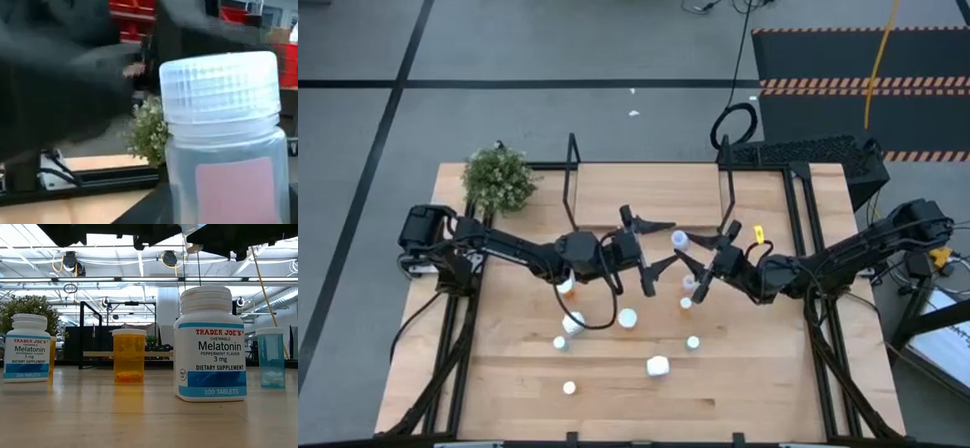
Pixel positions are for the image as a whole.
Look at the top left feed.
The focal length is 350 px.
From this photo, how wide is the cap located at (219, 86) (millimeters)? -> 17
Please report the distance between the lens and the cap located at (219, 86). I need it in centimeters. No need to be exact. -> 9
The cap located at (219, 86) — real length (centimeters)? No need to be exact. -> 3
